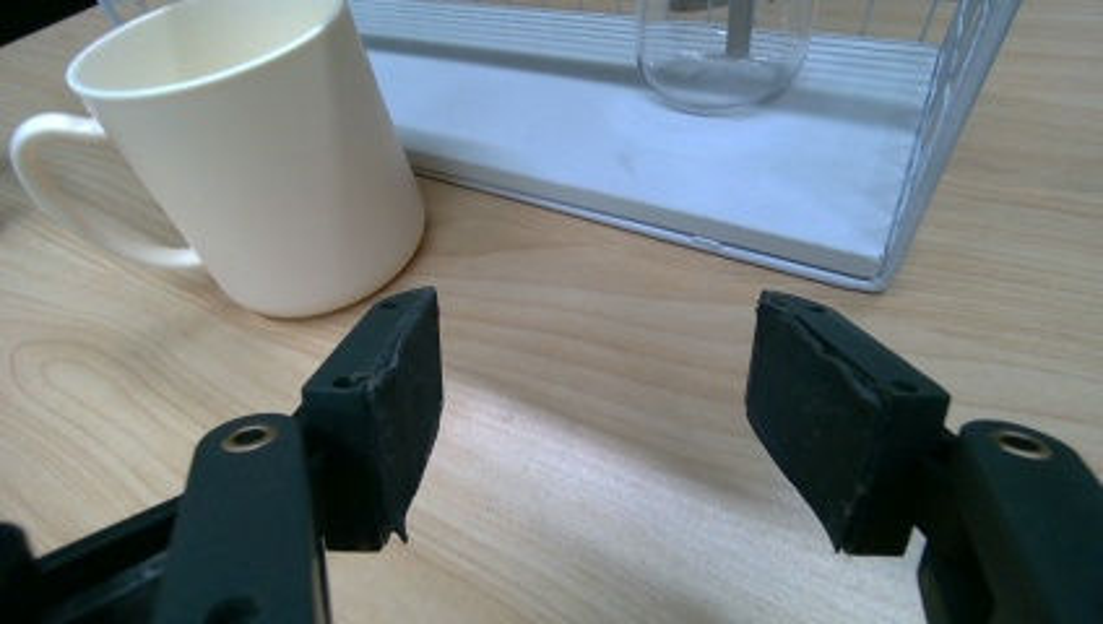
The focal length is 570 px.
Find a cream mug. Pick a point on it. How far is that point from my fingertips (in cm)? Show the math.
Where the fingertips would meet: pixel (594, 355), depth: about 11.2 cm
Cream mug: pixel (227, 89), depth: about 14.7 cm
Forward = object depth - fingertip depth = 14.7 - 11.2 = 3.5 cm
Right of the fingertips: about -9.3 cm
Down from the fingertips: about -6.7 cm
Distance = sqrt(forward^2 + right^2 + down^2) = sqrt(3.5^2 + (-9.3)^2 + (-6.7)^2) = 12.0 cm
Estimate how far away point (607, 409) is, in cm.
16.9
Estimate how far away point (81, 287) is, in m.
0.247
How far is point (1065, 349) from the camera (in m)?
0.162
